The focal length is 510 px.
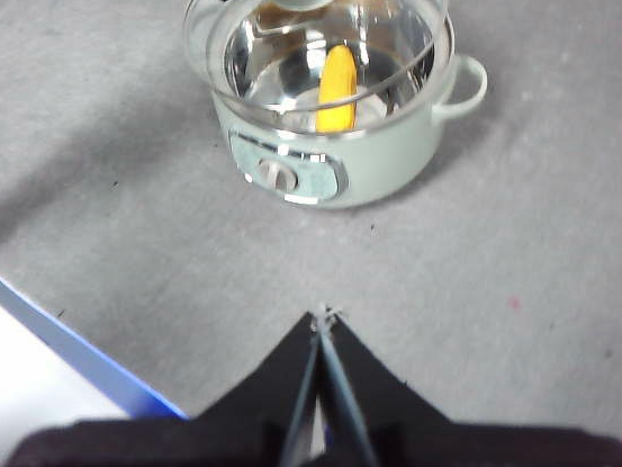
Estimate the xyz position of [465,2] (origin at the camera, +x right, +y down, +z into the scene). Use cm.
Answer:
(20.8, -31.1, 67.6)

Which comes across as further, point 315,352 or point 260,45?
point 260,45

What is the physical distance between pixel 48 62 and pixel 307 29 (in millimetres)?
369

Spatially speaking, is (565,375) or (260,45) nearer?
(565,375)

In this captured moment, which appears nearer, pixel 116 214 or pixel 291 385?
pixel 291 385

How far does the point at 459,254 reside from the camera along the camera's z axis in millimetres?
511

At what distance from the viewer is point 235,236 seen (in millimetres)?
544

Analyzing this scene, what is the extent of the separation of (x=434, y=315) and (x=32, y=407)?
0.385 m

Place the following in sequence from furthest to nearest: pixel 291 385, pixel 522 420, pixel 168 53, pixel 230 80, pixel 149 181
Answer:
pixel 168 53
pixel 149 181
pixel 230 80
pixel 522 420
pixel 291 385

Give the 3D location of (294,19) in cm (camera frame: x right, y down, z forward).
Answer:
(-1.8, -23.1, 54.6)

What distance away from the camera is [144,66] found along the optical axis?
67.0 cm

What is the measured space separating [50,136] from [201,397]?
0.380 m

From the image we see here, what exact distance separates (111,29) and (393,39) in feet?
1.340

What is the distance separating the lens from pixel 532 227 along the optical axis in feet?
1.698

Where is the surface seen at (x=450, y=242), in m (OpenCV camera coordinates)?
(0.144, 0.009, 0.519)

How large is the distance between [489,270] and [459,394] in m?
0.126

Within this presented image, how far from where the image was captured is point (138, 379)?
483mm

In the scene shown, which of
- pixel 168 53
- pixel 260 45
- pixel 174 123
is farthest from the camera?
pixel 168 53

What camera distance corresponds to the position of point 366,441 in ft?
0.245

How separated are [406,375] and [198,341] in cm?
19.9

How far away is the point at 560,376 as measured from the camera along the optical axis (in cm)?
44.9

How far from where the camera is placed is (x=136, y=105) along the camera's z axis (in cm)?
64.1

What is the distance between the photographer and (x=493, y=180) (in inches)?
21.56
